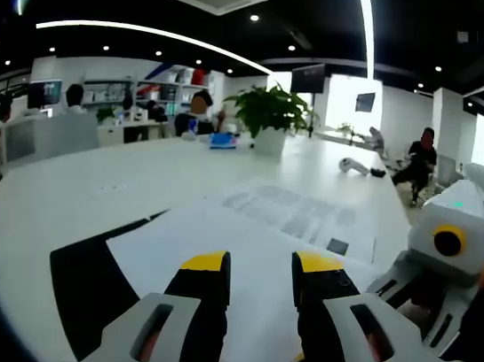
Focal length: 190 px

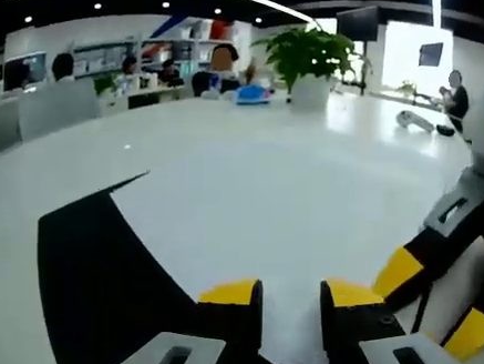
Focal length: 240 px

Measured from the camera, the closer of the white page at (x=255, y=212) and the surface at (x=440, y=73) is the white page at (x=255, y=212).
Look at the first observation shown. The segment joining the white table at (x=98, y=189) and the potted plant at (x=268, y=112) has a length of 639 mm.
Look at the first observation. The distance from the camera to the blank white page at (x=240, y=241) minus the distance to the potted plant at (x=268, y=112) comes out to -467 mm.
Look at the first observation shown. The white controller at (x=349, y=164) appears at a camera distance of 652 mm.
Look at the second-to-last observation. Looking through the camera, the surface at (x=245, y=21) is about 2796 mm away.
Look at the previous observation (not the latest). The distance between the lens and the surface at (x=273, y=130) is 763 mm.
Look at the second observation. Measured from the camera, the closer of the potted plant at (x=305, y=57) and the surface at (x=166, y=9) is the potted plant at (x=305, y=57).
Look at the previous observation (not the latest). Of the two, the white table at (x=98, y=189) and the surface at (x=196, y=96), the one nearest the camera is the white table at (x=98, y=189).
